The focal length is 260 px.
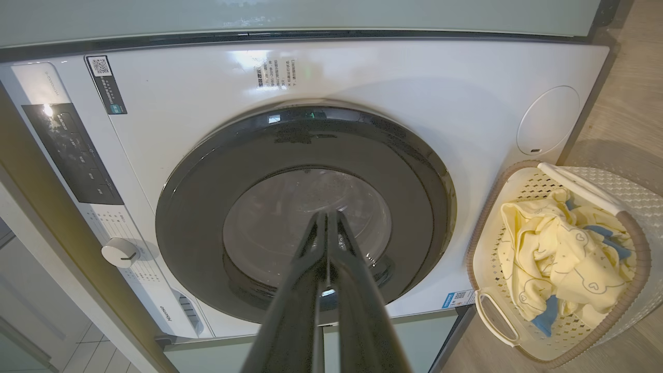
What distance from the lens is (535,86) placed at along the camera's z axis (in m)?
0.340

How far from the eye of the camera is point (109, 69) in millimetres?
264

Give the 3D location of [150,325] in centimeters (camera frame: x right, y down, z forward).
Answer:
(-38.7, 30.0, 53.0)

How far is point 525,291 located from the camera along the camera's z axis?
0.389m

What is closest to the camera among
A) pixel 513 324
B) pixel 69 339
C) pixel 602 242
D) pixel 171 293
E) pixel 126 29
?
pixel 126 29

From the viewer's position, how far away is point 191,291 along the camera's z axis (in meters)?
0.434

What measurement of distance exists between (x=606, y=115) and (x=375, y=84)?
375 millimetres

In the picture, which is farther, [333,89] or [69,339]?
[69,339]

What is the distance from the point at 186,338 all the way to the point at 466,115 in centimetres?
72.1

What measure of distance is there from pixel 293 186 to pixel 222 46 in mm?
201

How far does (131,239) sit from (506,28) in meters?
0.613

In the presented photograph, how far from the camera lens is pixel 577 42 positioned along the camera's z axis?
322mm

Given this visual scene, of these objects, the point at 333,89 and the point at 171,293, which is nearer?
the point at 333,89

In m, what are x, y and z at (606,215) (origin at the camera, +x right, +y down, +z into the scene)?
(0.380, 0.038, 0.322)

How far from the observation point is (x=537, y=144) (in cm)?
39.2

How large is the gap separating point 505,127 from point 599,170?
0.466 ft

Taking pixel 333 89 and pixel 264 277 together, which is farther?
pixel 264 277

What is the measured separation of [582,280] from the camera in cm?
30.1

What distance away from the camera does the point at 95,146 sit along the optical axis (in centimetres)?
31.0

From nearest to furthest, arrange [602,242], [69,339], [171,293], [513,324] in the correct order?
[602,242], [513,324], [171,293], [69,339]

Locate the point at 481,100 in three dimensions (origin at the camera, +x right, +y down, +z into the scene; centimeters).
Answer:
(21.0, -12.0, 34.0)

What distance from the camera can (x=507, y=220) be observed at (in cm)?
40.8

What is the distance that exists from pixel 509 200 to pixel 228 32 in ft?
1.571
